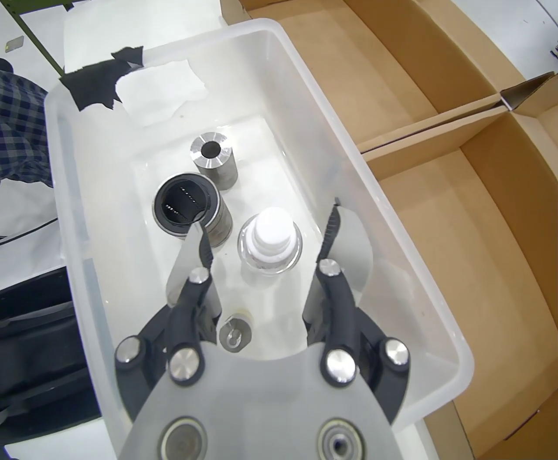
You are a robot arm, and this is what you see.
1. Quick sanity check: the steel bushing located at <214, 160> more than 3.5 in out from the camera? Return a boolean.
true
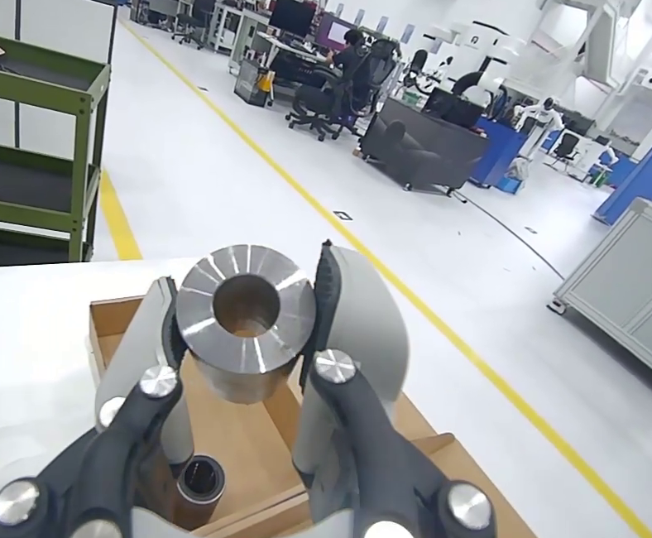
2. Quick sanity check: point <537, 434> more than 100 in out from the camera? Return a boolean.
false
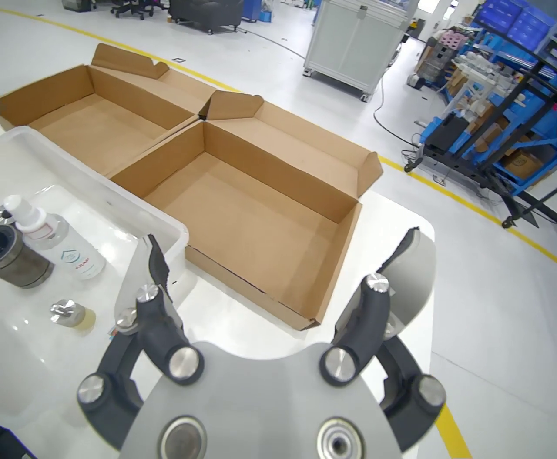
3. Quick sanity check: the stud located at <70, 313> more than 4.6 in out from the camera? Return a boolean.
true
